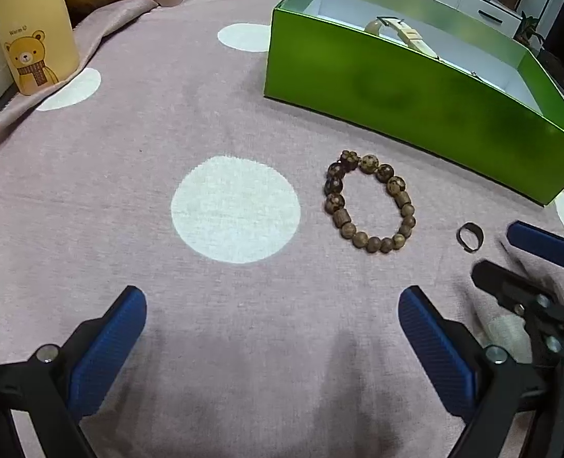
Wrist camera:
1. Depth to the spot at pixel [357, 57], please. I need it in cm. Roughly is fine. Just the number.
18
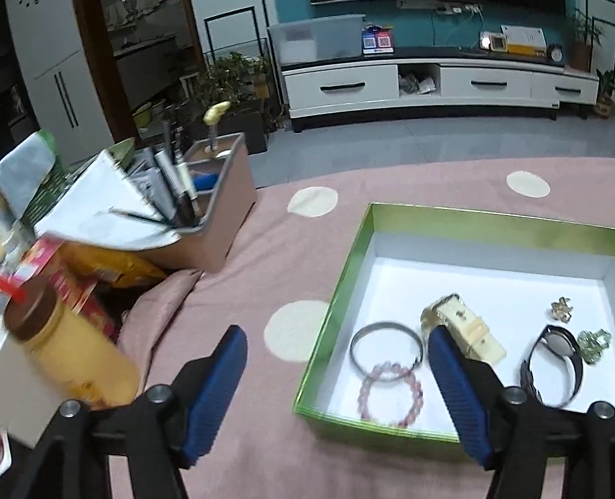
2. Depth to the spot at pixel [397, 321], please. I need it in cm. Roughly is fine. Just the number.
28
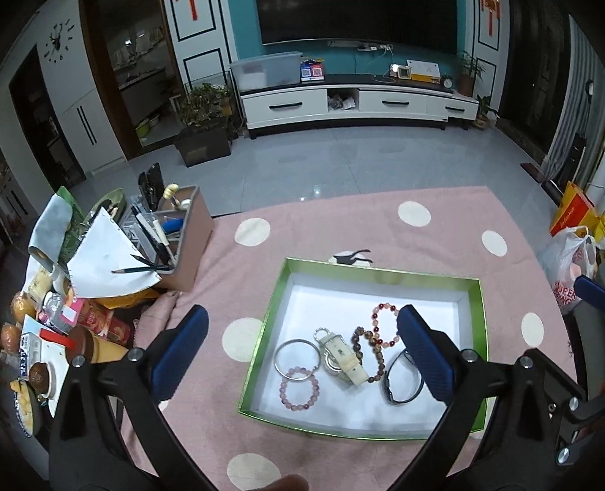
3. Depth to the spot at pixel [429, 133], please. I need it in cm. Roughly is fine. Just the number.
158
